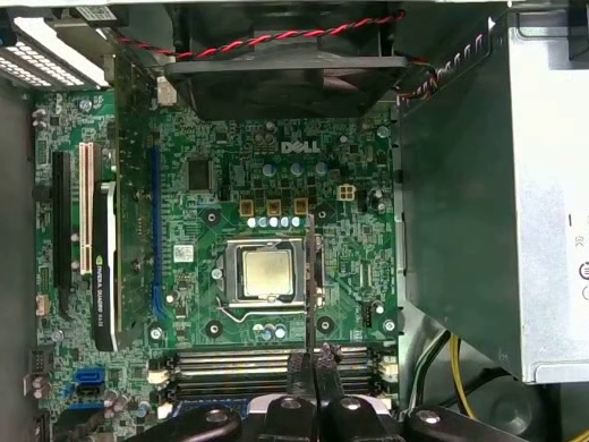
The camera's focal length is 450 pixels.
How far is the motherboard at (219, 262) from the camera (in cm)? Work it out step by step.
Physical size ≈ 24.4 cm
Opposite edges: (37, 257), (394, 268)
Apparent size = √((394 - 37)² + (268 - 257)²) = 357 px
Depth = focal length × physical size / apparent size = 450 × 24.4 / 357 = 30.8 cm
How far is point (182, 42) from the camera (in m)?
0.168
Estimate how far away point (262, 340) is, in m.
0.305
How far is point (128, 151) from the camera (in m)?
0.249
